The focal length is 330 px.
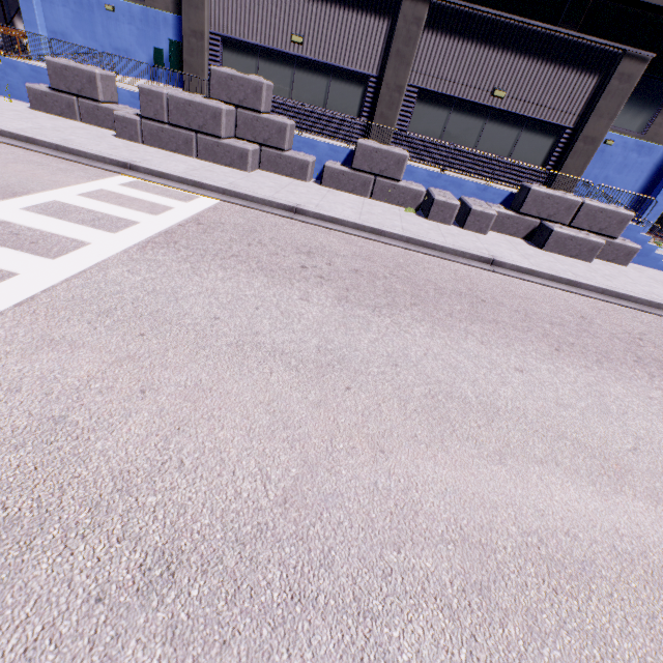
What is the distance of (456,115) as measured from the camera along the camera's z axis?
13.5 m

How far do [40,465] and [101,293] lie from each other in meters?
2.77

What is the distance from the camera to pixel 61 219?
636cm

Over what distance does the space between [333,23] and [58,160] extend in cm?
1064

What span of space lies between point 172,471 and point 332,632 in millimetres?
1734

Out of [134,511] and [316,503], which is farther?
[316,503]

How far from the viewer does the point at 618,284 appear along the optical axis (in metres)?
10.5

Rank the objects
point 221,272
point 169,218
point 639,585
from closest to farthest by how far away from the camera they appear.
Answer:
1. point 639,585
2. point 221,272
3. point 169,218

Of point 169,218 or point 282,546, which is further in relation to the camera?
point 169,218

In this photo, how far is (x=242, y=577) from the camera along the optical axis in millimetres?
2383

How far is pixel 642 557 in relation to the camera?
3.20 m

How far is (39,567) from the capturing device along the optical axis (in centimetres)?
219

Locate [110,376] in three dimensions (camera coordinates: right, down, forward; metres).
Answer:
(-2.39, 0.49, 3.58)

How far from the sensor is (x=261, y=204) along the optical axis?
9773mm

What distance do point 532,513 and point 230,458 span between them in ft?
10.0

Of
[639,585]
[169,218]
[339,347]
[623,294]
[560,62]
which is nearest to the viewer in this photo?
[639,585]

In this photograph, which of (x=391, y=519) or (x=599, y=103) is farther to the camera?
(x=599, y=103)

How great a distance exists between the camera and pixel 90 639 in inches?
77.7

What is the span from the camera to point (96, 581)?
2.19 metres

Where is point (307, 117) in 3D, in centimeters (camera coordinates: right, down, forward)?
(-103, -906, 1405)

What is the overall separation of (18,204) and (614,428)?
11037mm

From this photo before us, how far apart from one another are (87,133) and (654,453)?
17.0 m

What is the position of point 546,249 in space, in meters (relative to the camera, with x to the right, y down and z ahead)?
(7.85, -3.01, 12.10)
